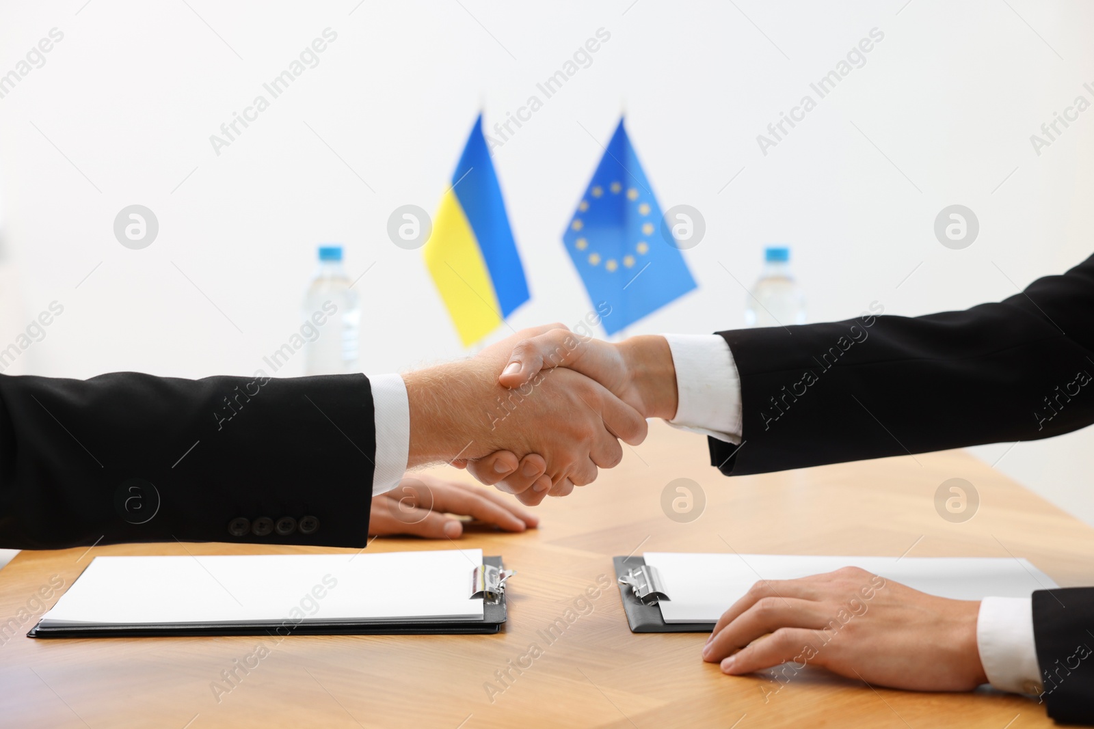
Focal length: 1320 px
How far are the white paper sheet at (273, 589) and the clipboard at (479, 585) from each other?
I'd say 13.5 centimetres.
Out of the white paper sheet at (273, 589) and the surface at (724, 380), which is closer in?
The closer one is the white paper sheet at (273, 589).
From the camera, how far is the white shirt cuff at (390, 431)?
88.3 centimetres or so.
